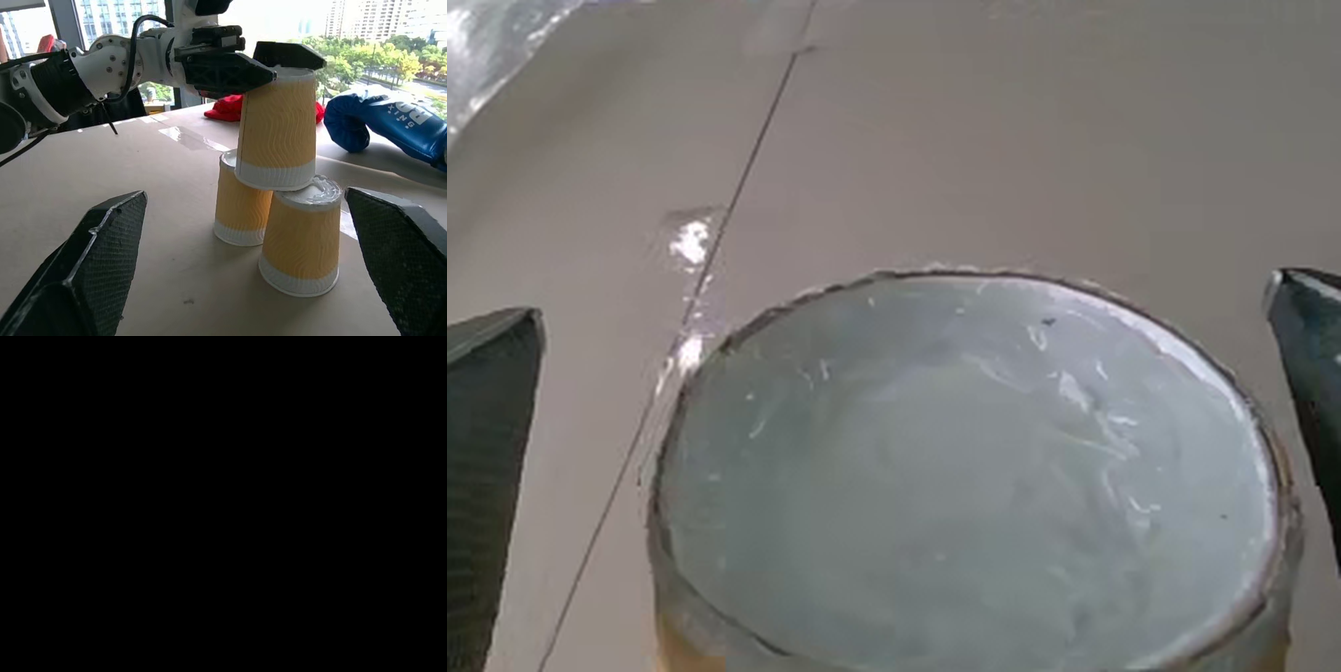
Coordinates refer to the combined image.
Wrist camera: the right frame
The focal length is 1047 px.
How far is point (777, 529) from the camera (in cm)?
8.8
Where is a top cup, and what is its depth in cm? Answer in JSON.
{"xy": [970, 567], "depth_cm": 8.5}
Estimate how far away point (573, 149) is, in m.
0.502
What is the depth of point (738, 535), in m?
0.088
